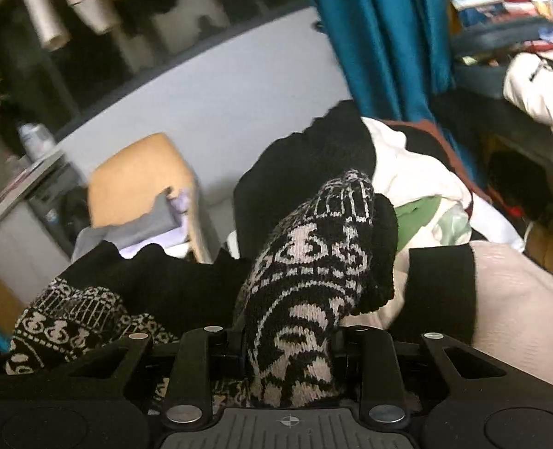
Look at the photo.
Q: what is distance between the sweater at 302,278 and the surface at 293,125
Use metres. Reply in plain English.
A: Going straight from the sweater at 302,278 to the surface at 293,125 covers 2.30 m.
Q: Compute the norm of the vector from the surface at 207,161 to the surface at 103,132. Use metres. Reply in plain English.
A: Going straight from the surface at 207,161 to the surface at 103,132 covers 0.78 m.
Q: Could you estimate how far the surface at 255,98 is from the camera, in metres? Reply in plain English.
A: The estimated depth of the surface at 255,98 from the camera is 2.16 m.
Q: Tell me the distance from the viewpoint to the sweater at 302,278. Use metres. Reply in plain English.
A: The range from the camera to the sweater at 302,278 is 0.10 m.
Q: Based on this photo, what's the distance between the surface at 255,98 and the surface at 127,116, in metres? Reply in plain English.
A: As the crow flies, the surface at 255,98 to the surface at 127,116 is 0.88 m.
